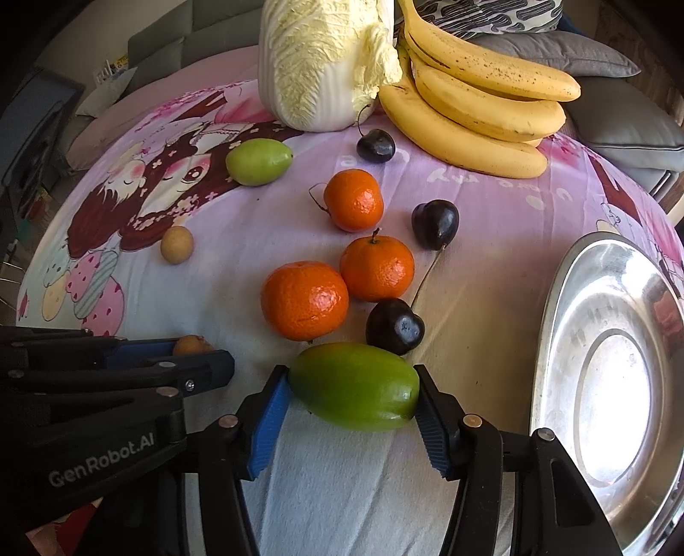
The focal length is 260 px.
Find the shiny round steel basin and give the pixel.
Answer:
(616, 385)

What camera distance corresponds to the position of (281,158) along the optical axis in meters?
0.162

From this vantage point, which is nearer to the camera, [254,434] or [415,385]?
[254,434]

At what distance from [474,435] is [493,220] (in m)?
0.138

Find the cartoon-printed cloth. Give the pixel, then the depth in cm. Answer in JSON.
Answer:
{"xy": [265, 231], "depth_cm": 15.6}

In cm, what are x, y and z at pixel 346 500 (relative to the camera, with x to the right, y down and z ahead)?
(0.0, 8.8, 9.2)

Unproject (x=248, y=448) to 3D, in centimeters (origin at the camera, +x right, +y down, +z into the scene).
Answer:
(-3.0, 4.5, 6.7)

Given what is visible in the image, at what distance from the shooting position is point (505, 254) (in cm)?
13.8

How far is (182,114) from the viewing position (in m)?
0.262

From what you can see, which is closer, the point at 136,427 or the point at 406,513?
the point at 136,427

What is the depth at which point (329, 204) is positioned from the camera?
0.442 ft

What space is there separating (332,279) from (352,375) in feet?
0.137

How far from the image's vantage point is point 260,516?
0.088 metres

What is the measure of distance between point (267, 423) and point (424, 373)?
65 millimetres

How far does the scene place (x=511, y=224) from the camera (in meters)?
0.147

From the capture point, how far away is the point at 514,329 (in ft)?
0.392

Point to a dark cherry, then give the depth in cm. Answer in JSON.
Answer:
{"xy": [393, 326], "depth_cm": 11.1}

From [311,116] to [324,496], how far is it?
0.821 feet

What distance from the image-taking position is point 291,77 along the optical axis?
139mm

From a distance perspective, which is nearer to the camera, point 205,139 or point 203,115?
point 205,139
